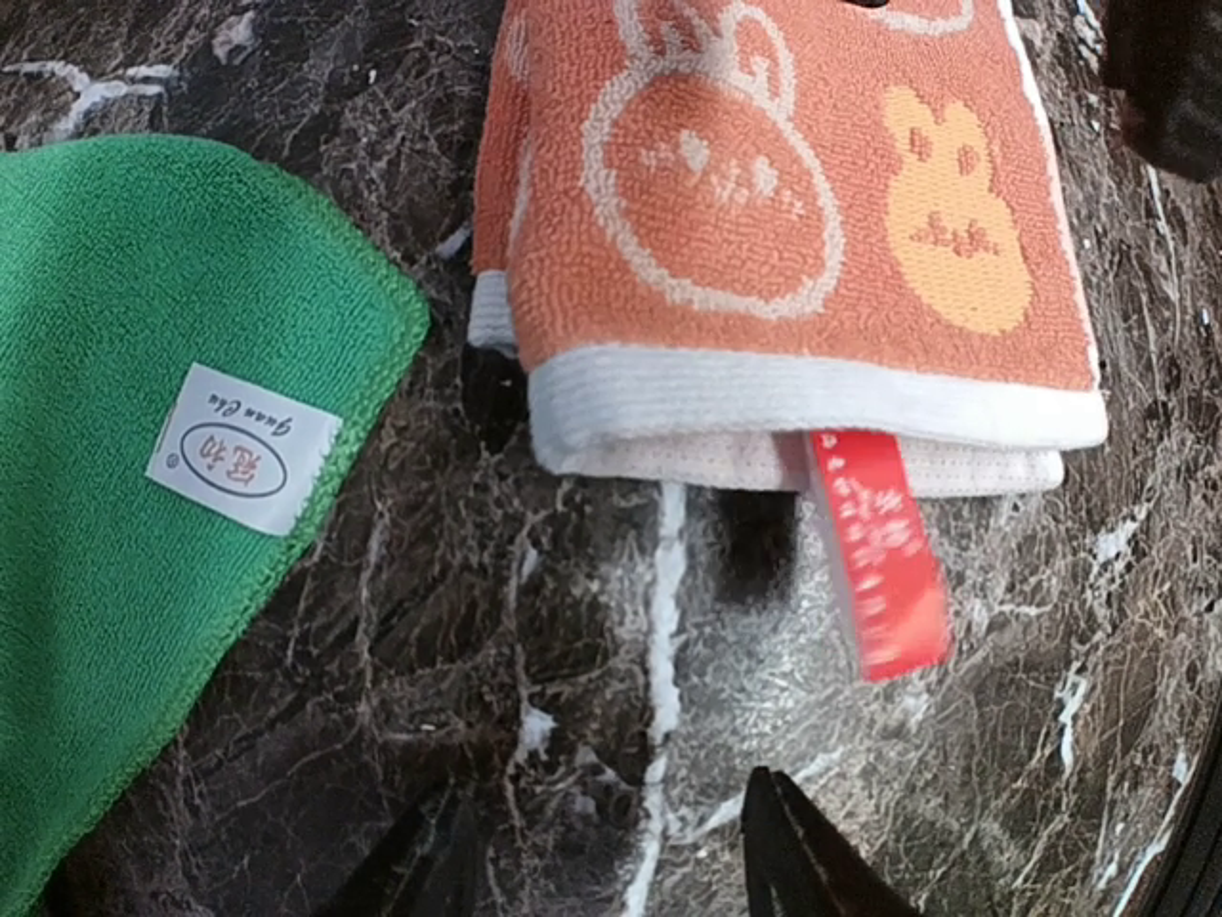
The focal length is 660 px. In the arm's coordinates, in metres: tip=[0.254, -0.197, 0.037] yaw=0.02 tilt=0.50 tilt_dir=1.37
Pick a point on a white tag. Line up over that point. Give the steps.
White tag: pixel (243, 449)
Going straight down, the gripper lands at: (594, 752)
Offset right in the image: about -0.064 m
Offset up in the image: about 0.058 m
Image right, in the arm's axes = (cos(yaw), sin(yaw)) = (cos(0.02), sin(0.02)) = (1.000, 0.020)
Image up, in the arm's axes = (-sin(yaw), cos(yaw)) = (-0.020, 1.000)
Move = offset right * image right + offset up * image up = -0.064 * (1.000, 0.020) + 0.058 * (-0.020, 1.000) = (-0.065, 0.057) m
Target = tip + move = (0.254, -0.197) + (-0.065, 0.057) = (0.189, -0.140) m
Length of the move = sqrt((-0.065)^2 + 0.057^2) = 0.086 m
Lined up before the move (within 0.02 m)? 0.086 >= 0.02, so no
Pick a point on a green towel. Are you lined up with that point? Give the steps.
Green towel: pixel (159, 256)
Going straight down, the gripper lands at: (594, 752)
Offset right in the image: about -0.088 m
Offset up in the image: about 0.098 m
Image right, in the arm's axes = (cos(yaw), sin(yaw)) = (cos(0.02), sin(0.02)) = (1.000, 0.020)
Image up, in the arm's axes = (-sin(yaw), cos(yaw)) = (-0.020, 1.000)
Move = offset right * image right + offset up * image up = -0.088 * (1.000, 0.020) + 0.098 * (-0.020, 1.000) = (-0.090, 0.096) m
Target = tip + move = (0.254, -0.197) + (-0.090, 0.096) = (0.164, -0.101) m
Length of the move = sqrt((-0.090)^2 + 0.096^2) = 0.132 m
Lined up (within 0.02 m)? 0.132 >= 0.02, so no
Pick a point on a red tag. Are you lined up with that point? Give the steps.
Red tag: pixel (892, 574)
Going straight down, the gripper lands at: (594, 752)
Offset right in the image: about 0.046 m
Offset up in the image: about 0.035 m
Image right, in the arm's axes = (cos(yaw), sin(yaw)) = (cos(0.02), sin(0.02)) = (1.000, 0.020)
Image up, in the arm's axes = (-sin(yaw), cos(yaw)) = (-0.020, 1.000)
Move = offset right * image right + offset up * image up = 0.046 * (1.000, 0.020) + 0.035 * (-0.020, 1.000) = (0.045, 0.036) m
Target = tip + move = (0.254, -0.197) + (0.045, 0.036) = (0.299, -0.161) m
Length of the move = sqrt(0.045^2 + 0.036^2) = 0.058 m
Lined up (within 0.02 m)? 0.058 >= 0.02, so no
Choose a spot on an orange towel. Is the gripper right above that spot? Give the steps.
Orange towel: pixel (770, 220)
Going straight down, the gripper lands at: (594, 752)
Offset right in the image: about 0.028 m
Offset up in the image: about 0.093 m
Image right, in the arm's axes = (cos(yaw), sin(yaw)) = (cos(0.02), sin(0.02)) = (1.000, 0.020)
Image up, in the arm's axes = (-sin(yaw), cos(yaw)) = (-0.020, 1.000)
Move = offset right * image right + offset up * image up = 0.028 * (1.000, 0.020) + 0.093 * (-0.020, 1.000) = (0.026, 0.094) m
Target = tip + move = (0.254, -0.197) + (0.026, 0.094) = (0.280, -0.103) m
Length of the move = sqrt(0.026^2 + 0.094^2) = 0.098 m
Lined up (within 0.02 m)? 0.098 >= 0.02, so no
